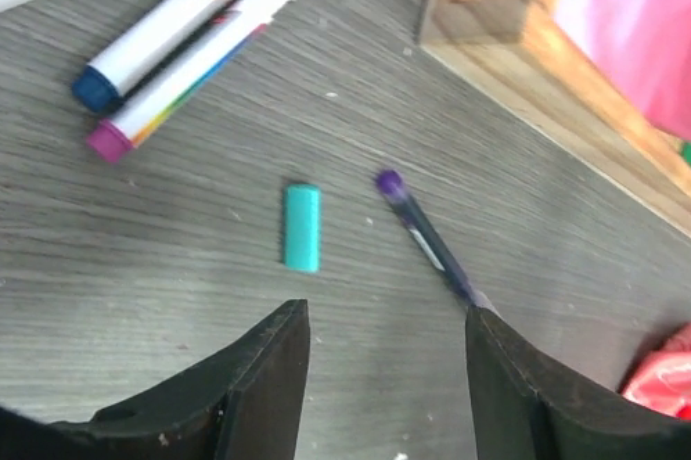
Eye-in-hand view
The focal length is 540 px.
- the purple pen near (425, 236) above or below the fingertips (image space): above
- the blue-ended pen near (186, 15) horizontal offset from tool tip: 55 millimeters to the left
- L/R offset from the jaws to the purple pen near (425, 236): 16 millimeters to the right
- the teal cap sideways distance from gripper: 30 millimeters to the left
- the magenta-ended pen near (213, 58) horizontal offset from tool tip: 50 millimeters to the left
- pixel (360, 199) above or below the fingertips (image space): above
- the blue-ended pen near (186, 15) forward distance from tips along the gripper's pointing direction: 63 millimeters
